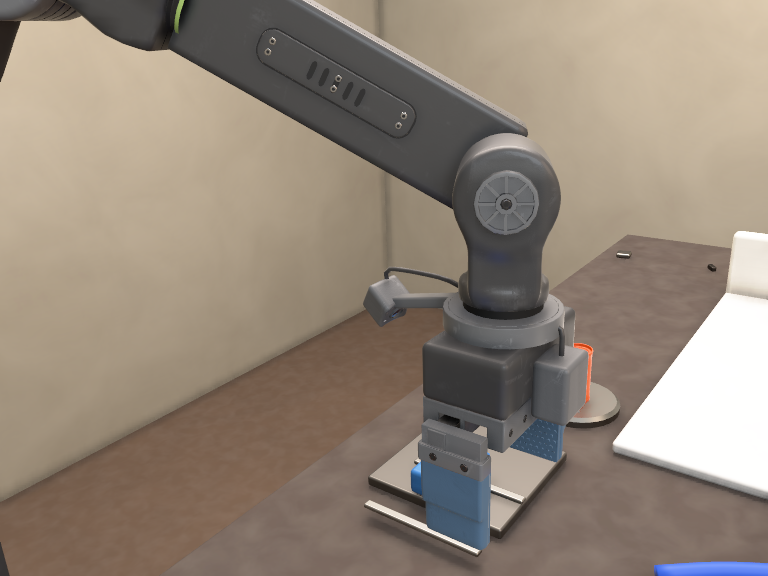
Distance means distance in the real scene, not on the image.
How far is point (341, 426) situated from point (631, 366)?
54.15 inches

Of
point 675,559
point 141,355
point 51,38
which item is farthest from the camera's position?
point 141,355

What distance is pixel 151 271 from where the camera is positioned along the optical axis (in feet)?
7.253

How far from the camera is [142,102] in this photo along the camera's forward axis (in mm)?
2080

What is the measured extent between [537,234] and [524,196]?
22 millimetres

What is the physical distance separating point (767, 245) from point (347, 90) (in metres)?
0.983

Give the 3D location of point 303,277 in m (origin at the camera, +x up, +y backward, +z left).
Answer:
(0.041, -2.796, 0.317)

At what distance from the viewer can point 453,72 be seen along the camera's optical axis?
2762mm

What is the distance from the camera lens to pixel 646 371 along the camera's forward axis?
99.0 centimetres

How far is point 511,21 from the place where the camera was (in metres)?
2.563

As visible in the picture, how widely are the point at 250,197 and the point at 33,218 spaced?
778 mm

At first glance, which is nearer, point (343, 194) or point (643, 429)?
point (643, 429)

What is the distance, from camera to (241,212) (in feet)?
8.106

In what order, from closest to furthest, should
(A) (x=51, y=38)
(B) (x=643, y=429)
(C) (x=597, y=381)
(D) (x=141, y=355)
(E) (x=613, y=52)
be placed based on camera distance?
(B) (x=643, y=429), (C) (x=597, y=381), (A) (x=51, y=38), (D) (x=141, y=355), (E) (x=613, y=52)

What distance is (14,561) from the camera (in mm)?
1721

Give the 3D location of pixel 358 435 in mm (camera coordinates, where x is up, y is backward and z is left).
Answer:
(-179, -861, 31)

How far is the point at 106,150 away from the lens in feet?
6.608

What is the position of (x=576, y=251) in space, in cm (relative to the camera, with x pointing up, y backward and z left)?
(13.8, -268.1, -72.6)

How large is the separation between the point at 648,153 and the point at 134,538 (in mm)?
1978

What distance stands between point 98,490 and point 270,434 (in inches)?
20.22

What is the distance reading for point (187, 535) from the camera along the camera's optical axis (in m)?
1.788

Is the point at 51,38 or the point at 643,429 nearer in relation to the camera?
the point at 643,429

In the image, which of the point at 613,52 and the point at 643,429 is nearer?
the point at 643,429
